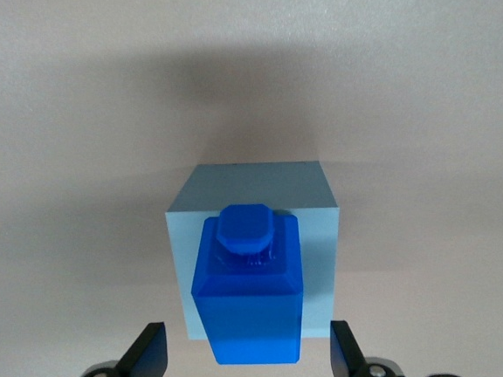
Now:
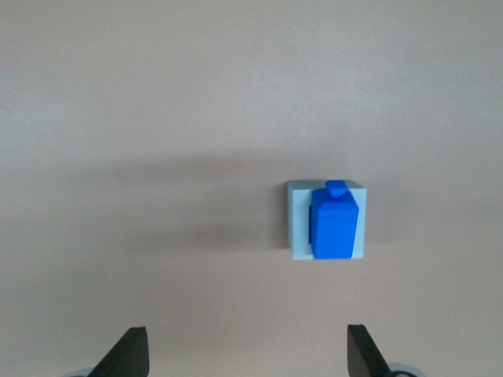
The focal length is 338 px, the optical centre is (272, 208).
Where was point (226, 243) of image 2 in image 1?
[100, 272]
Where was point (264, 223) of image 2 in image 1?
[160, 241]
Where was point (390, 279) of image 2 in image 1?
[389, 324]
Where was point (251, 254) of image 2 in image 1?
[146, 289]
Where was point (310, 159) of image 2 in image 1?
[235, 121]
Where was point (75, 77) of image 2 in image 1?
out of view
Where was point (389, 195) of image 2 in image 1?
[397, 191]
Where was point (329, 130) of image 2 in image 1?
[272, 57]
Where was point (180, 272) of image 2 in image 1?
[34, 315]
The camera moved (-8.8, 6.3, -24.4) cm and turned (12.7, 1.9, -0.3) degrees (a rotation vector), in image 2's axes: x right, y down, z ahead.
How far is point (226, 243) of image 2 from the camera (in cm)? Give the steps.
In image 1: (100, 272)
Lens distortion: small
With the camera's turn undone = (100, 272) rotated by (-12.7, -1.9, 0.3) degrees = (72, 355)
Disparity in x = 72 - 226 = -154 px
Pixels from centre = 72 - 272 = -200 px
Depth = (focal length * move right - pixels from centre * move ahead) / disparity = (338 * (-8.8) - (-200) * (-24.4)) / (-154) = (-2974.4 - 4880) / (-154) = -7854.4 / (-154) = 51.0 cm
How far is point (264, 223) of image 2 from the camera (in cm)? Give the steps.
In image 1: (160, 241)
Lens distortion: small
With the camera's turn undone = (160, 241) rotated by (-12.7, -1.9, 0.3) degrees = (141, 320)
Disparity in x = 141 - 264 = -123 px
Pixels from centre = 141 - 272 = -131 px
Depth = (focal length * move right - pixels from centre * move ahead) / disparity = (338 * (-8.8) - (-131) * (-24.4)) / (-123) = (-2974.4 - 3196.4) / (-123) = -6170.8 / (-123) = 50.2 cm
